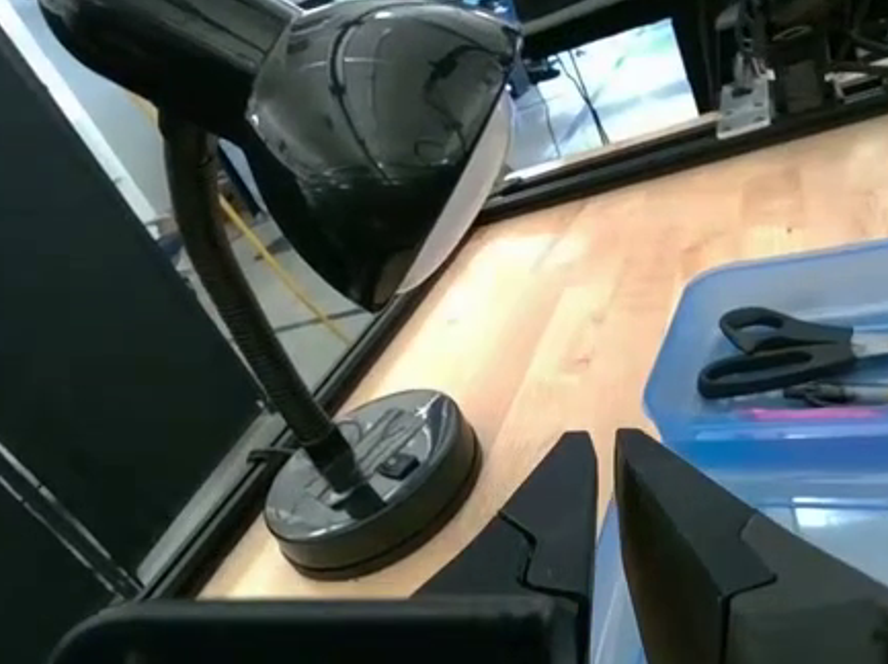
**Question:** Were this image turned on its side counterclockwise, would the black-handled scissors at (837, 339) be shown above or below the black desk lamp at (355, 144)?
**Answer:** above

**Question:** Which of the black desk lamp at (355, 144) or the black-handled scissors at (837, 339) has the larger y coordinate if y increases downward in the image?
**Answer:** the black-handled scissors

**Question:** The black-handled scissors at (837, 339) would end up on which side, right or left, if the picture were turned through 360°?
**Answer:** right

